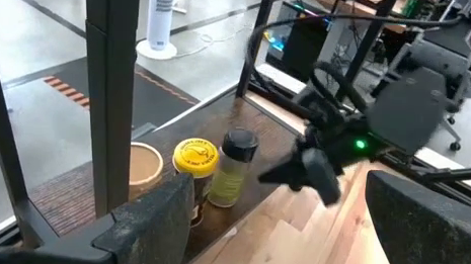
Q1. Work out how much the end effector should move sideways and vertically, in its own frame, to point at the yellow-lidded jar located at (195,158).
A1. 0.066 m to the left and 0.097 m down

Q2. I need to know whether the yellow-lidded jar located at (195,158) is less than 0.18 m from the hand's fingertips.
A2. No

